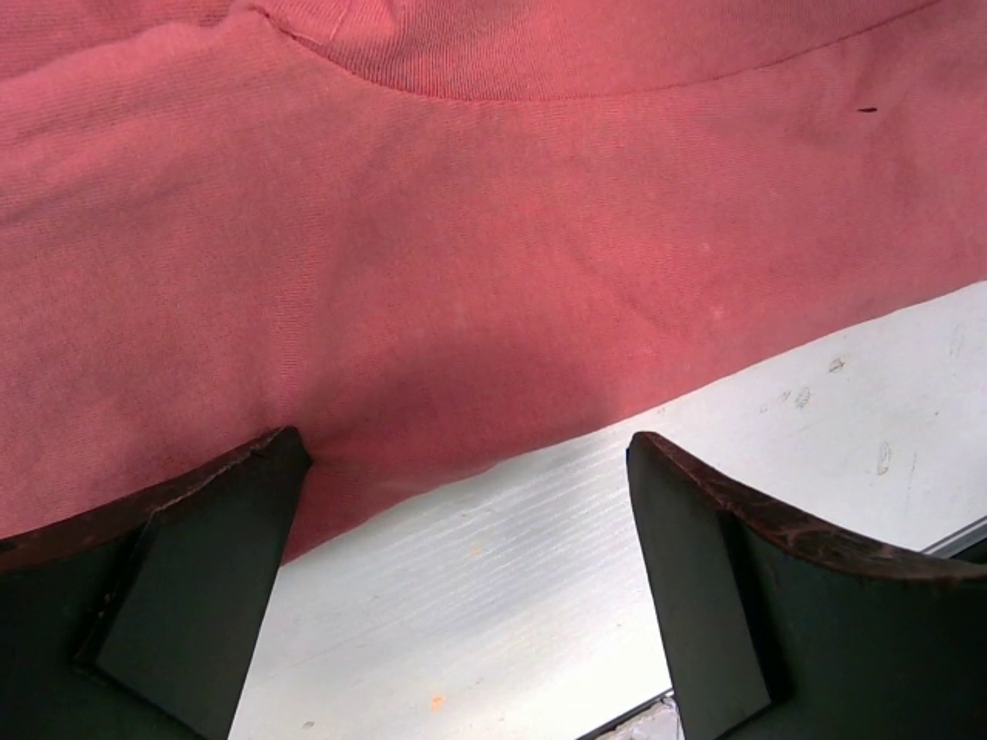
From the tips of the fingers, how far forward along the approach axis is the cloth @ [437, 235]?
Looks like 1.2 in.
